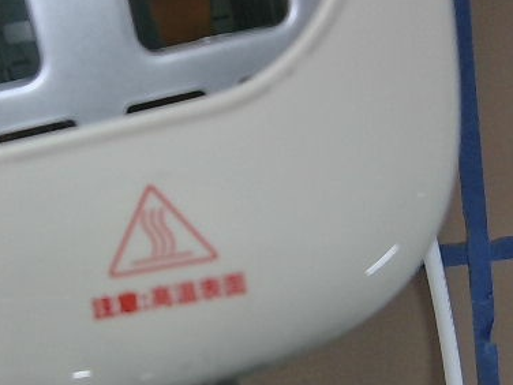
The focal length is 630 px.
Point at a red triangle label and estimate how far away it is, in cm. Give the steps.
Position in the image: (160, 242)
Edges: (124, 277), (186, 218)
Size in pixels = sqrt((186 - 124)^2 + (277 - 218)^2) = 86 px
Actual size: about 1.4 cm
Distance = focal length * actual size / size in pixels = 630 * 1.4 / 86 = 10.3 cm
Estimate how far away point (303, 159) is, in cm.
10.3
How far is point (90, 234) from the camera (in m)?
0.102
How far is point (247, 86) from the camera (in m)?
0.101
